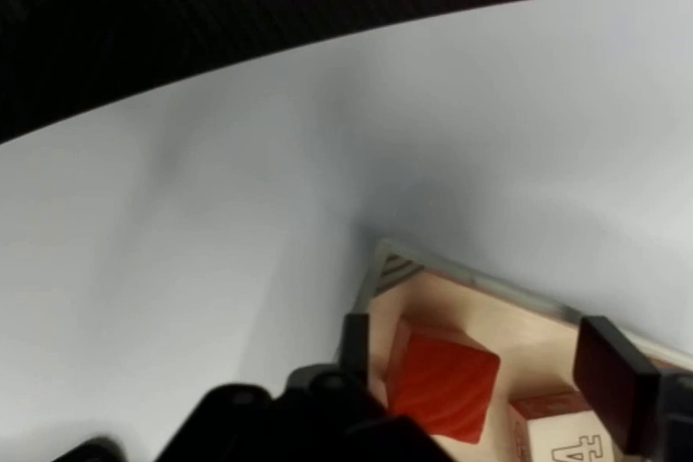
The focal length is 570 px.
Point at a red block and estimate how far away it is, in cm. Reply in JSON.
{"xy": [440, 385], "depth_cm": 19.5}
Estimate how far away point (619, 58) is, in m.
0.237
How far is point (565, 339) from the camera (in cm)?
24.0
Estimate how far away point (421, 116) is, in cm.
23.8
